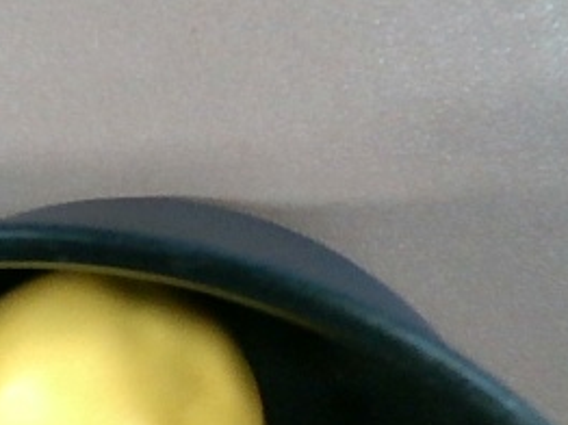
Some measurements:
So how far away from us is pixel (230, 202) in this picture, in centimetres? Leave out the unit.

17.3

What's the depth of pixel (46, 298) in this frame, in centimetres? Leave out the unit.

11.4

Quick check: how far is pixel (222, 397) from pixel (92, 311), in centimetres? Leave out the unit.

2.3

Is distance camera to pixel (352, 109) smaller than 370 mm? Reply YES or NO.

YES

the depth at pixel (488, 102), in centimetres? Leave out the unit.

17.2

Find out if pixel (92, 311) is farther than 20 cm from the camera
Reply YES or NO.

NO

